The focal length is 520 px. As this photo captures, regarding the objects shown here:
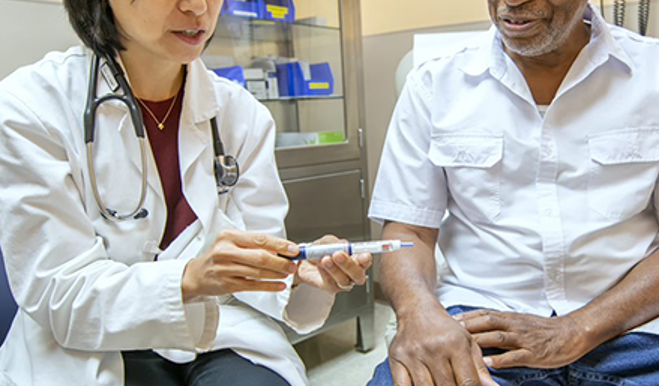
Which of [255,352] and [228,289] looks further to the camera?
[255,352]

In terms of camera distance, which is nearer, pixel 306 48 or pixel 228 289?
pixel 228 289

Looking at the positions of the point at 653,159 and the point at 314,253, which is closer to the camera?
the point at 314,253

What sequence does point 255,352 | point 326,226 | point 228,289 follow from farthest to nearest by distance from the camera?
point 326,226, point 255,352, point 228,289

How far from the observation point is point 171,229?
0.98m

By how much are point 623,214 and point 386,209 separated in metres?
0.45

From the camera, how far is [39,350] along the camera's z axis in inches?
33.9

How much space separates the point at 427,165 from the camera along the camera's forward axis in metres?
1.04

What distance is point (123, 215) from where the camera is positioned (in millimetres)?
896

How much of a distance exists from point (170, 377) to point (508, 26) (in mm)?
880

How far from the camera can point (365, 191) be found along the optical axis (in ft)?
6.88

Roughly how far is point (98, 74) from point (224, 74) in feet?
3.06

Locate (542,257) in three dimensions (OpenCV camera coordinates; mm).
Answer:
(401, 120, 955)

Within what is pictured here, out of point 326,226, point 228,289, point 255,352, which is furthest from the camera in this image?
point 326,226

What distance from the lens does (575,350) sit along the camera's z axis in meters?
0.84

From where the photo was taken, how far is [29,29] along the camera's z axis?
1549 millimetres

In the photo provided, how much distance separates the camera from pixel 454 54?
110 cm

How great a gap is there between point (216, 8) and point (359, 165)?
1.21 metres

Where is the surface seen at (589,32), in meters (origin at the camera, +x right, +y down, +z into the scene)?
(0.56, -0.34, 1.06)

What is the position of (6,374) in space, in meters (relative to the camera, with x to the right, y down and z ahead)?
(-0.50, 0.28, 0.87)

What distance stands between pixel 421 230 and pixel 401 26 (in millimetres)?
1593

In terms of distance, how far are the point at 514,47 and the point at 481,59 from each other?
0.09 meters

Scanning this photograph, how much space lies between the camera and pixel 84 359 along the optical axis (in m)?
0.84
